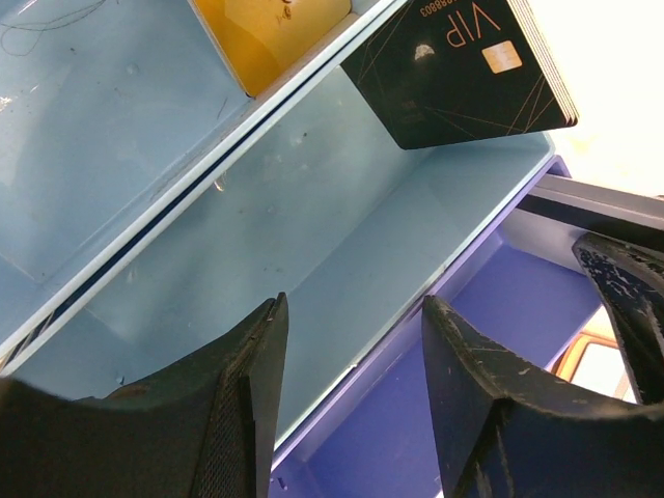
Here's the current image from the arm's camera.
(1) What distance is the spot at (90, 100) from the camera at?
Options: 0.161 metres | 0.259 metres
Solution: 0.161 metres
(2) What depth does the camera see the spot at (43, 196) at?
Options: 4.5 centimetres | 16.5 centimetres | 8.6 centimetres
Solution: 16.5 centimetres
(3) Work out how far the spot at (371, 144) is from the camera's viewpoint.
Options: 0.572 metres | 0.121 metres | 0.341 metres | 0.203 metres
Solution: 0.203 metres
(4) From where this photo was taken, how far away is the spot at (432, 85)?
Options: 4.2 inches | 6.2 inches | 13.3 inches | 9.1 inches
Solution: 6.2 inches
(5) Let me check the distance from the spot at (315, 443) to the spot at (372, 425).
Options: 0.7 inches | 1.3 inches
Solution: 1.3 inches
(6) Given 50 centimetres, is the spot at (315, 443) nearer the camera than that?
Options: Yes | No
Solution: Yes
